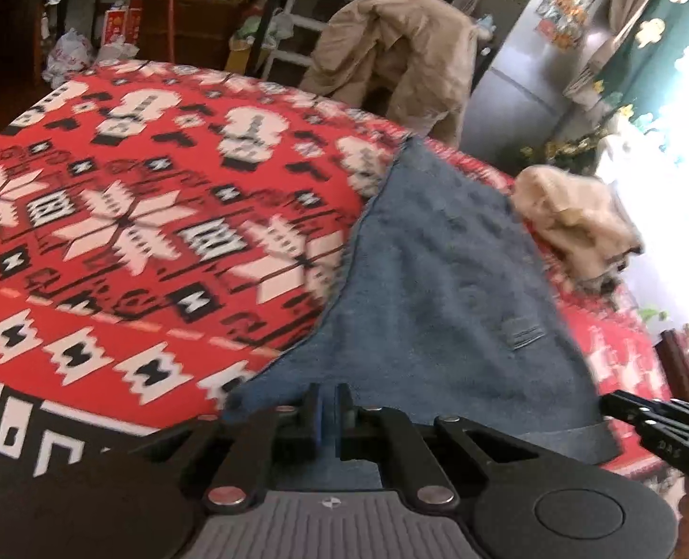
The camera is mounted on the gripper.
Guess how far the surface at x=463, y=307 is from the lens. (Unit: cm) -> 26.3cm
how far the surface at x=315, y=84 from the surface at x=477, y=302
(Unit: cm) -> 107.0cm
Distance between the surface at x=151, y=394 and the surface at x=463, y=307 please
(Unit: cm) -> 22.2cm
